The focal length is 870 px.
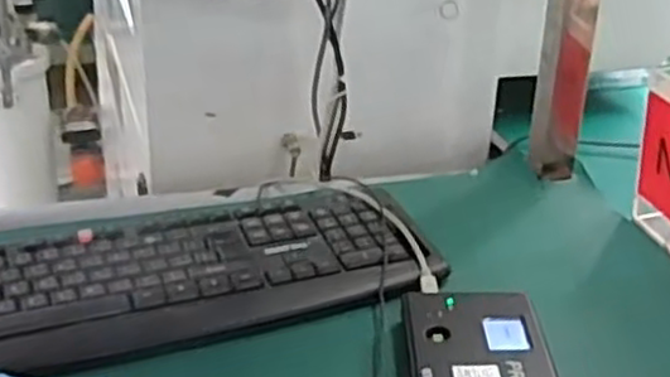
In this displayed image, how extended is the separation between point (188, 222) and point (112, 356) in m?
0.160

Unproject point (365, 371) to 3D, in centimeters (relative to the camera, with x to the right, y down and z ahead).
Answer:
(2.2, 12.8, 61.6)

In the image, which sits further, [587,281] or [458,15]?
[458,15]

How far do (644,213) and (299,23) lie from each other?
417 mm

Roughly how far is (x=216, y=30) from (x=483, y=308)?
454 mm

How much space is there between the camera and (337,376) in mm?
615

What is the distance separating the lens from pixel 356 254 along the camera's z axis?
2.351ft

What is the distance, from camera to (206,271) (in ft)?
2.257

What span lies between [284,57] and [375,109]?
12.2cm

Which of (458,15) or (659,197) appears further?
(458,15)

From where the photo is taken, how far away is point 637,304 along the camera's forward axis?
711mm

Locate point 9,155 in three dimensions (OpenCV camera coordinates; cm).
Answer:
(-69.5, -7.3, 202.0)

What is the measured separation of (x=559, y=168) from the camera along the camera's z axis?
0.904 metres

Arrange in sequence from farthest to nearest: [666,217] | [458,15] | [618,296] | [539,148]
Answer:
1. [458,15]
2. [539,148]
3. [666,217]
4. [618,296]

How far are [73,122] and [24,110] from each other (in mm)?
106

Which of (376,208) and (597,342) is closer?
(597,342)

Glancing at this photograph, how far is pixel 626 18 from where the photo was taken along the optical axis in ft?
3.611

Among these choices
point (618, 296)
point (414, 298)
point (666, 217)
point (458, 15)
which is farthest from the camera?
point (458, 15)

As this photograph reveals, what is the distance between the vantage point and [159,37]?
3.019ft

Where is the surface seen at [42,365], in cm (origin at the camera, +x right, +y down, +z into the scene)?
(-18.4, 11.3, 59.6)

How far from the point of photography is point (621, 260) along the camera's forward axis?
76.7 centimetres

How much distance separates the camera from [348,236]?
28.93 inches

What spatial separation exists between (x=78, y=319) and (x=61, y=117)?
1545 mm
